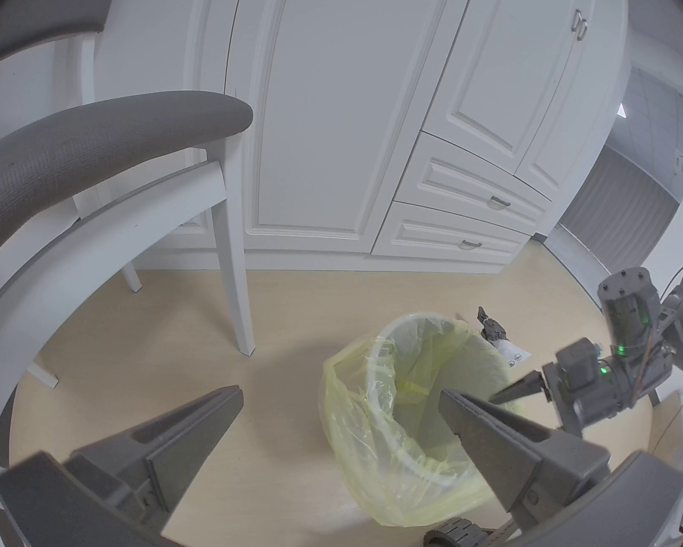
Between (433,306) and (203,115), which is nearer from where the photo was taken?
(203,115)

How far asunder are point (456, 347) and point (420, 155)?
1.389ft

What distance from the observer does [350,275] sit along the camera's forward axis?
2.278 feet

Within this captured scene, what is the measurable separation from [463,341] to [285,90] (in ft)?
1.706

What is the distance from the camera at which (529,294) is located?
3.119ft

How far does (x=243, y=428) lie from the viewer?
0.317 metres

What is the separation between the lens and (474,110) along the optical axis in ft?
1.297

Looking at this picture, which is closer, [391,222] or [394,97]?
[394,97]

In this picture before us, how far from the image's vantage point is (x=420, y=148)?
448 millimetres

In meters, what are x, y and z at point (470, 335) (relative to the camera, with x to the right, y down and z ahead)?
(0.200, 0.094, 0.298)

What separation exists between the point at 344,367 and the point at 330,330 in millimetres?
299

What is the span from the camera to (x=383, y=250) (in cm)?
66.5

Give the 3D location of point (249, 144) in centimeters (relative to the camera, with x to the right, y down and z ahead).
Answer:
(-17.7, -25.1, 36.9)

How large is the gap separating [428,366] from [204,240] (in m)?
0.560

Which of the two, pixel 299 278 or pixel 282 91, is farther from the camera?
pixel 299 278

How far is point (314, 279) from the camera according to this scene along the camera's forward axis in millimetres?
644

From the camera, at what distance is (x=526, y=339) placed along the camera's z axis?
2.221 ft

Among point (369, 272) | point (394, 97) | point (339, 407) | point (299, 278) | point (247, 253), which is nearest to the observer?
point (339, 407)

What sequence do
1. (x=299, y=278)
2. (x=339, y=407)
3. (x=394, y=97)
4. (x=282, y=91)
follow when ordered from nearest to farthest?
(x=339, y=407) < (x=282, y=91) < (x=394, y=97) < (x=299, y=278)

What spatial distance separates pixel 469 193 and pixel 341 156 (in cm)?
39.9

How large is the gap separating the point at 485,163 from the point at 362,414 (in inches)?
26.28

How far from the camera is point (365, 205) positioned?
53.3cm

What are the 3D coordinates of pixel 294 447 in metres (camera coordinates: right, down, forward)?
(-0.084, 0.310, 0.315)
